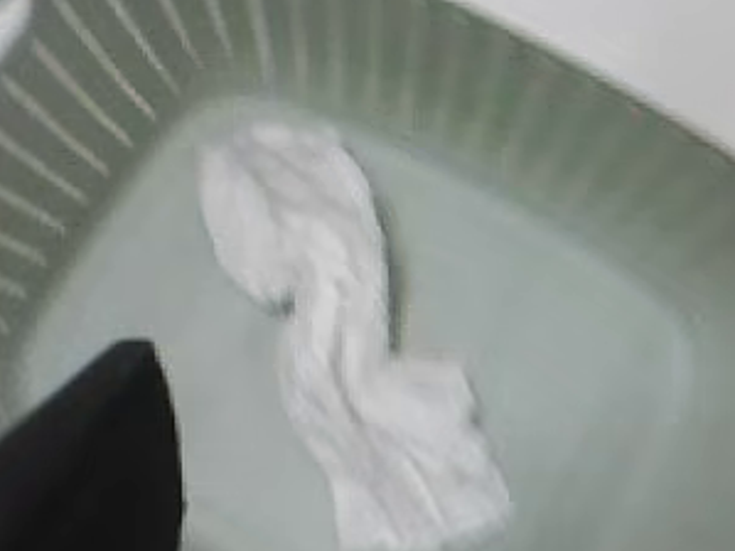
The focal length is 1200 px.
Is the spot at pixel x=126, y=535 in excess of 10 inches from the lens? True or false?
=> False.
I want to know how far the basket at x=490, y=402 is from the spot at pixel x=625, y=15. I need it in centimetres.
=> 13.2 centimetres.
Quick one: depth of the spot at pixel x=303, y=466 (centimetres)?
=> 35.3 centimetres.
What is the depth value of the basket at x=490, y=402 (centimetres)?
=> 35.4 centimetres.
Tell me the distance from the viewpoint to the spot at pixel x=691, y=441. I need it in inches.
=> 13.4 inches.
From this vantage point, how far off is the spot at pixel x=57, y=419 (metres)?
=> 0.104 metres.
